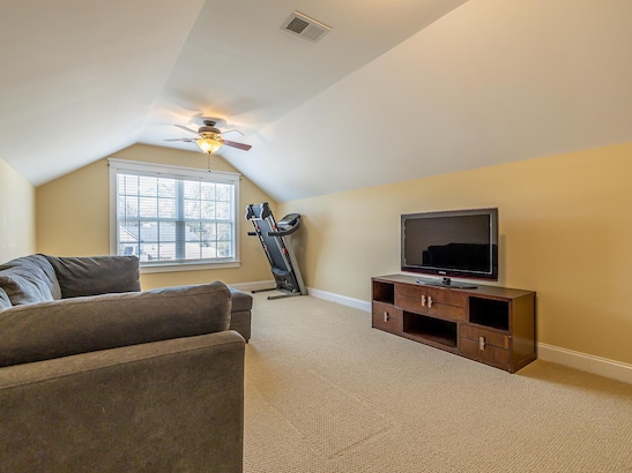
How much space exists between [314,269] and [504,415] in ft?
13.2

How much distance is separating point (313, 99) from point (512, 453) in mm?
3367

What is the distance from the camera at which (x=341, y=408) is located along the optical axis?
207cm

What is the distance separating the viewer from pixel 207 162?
232 inches

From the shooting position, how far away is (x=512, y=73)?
92.0 inches

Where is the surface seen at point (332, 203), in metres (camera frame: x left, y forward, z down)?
(-0.27, 5.37, -0.55)

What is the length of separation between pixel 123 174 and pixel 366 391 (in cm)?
500

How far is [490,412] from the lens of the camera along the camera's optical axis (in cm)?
203

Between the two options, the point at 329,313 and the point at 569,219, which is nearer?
the point at 569,219

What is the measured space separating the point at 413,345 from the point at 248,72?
10.00 feet

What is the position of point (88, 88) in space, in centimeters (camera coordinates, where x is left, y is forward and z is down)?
(157, 223, -102)

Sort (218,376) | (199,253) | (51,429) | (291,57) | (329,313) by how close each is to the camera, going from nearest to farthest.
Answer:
(51,429)
(218,376)
(291,57)
(329,313)
(199,253)

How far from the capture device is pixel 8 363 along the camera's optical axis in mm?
929

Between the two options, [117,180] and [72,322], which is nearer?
[72,322]

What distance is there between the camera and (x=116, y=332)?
108cm

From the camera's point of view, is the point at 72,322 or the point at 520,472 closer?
the point at 72,322

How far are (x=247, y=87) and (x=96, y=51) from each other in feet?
5.00

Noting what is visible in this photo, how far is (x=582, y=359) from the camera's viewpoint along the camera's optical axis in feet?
8.69

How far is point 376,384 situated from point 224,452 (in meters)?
1.53

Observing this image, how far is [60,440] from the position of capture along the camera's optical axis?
90cm

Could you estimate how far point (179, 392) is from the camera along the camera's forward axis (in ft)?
3.50

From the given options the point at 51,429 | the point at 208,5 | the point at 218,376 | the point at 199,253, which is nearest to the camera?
the point at 51,429

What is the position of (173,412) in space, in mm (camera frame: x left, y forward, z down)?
(471, 1062, 584)
